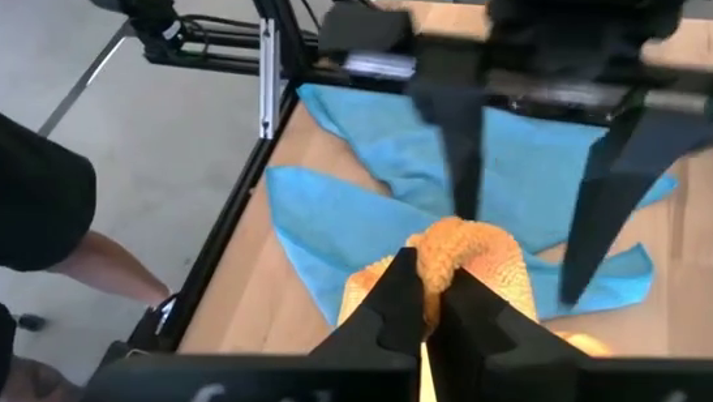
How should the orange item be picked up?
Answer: Pinch a fold and lift.
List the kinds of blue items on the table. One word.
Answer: Cloths
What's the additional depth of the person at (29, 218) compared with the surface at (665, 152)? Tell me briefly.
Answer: By about 67.3 cm.
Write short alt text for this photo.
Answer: Black grippers over a wooden table with an orange cloth and blue cloths.
